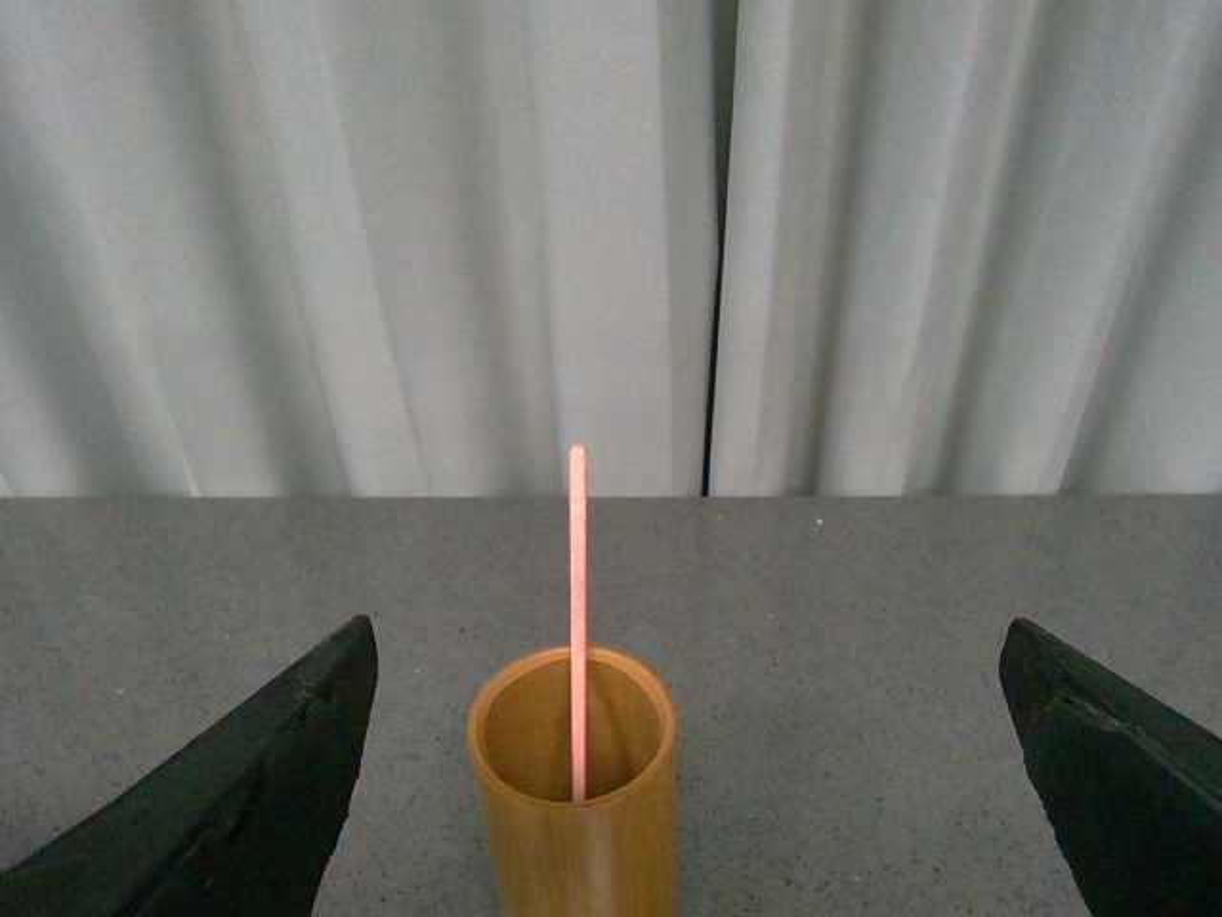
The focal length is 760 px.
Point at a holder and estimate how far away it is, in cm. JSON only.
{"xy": [573, 820], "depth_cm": 25.7}
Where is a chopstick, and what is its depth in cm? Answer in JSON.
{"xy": [577, 593], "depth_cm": 31.3}
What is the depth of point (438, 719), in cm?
45.7
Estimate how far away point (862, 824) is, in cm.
38.9
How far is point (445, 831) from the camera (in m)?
0.390
